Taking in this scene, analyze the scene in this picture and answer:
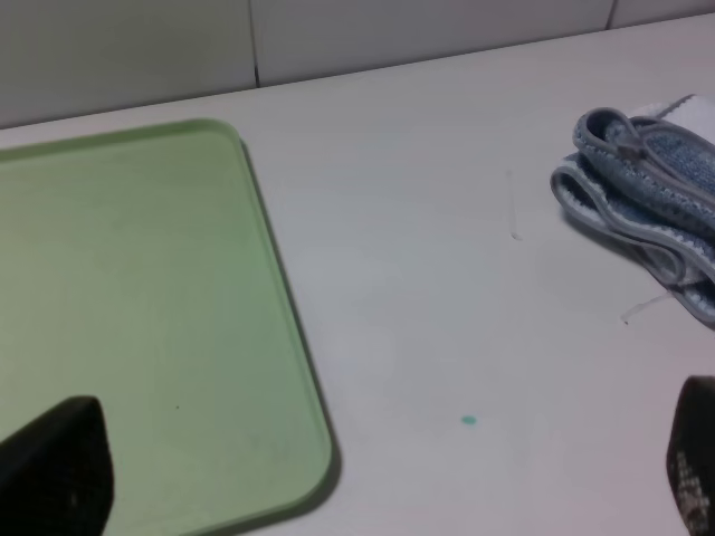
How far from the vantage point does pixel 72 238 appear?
20.74 inches

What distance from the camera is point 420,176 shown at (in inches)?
23.20

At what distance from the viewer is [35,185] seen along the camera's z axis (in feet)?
1.85

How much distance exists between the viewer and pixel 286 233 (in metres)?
0.54

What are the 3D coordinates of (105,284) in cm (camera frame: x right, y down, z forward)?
(-18.8, 0.9, 49.7)

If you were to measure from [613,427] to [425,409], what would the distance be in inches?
13.00

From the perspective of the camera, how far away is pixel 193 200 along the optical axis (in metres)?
0.56

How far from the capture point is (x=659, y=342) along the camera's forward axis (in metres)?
0.47

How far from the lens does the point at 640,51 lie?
740mm

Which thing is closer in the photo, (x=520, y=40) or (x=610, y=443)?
(x=610, y=443)

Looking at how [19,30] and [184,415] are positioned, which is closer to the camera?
[184,415]

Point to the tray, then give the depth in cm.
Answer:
(135, 314), 47.9 cm

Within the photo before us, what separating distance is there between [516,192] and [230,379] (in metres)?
0.29

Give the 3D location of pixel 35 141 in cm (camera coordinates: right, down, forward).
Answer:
(-29.1, -11.6, 60.7)

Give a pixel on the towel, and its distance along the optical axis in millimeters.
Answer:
(648, 213), 503 millimeters

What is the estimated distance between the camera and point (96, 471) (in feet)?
0.33

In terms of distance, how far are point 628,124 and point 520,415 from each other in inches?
8.88

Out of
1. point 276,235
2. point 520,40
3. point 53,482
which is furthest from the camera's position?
point 520,40

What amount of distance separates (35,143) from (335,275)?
307 mm
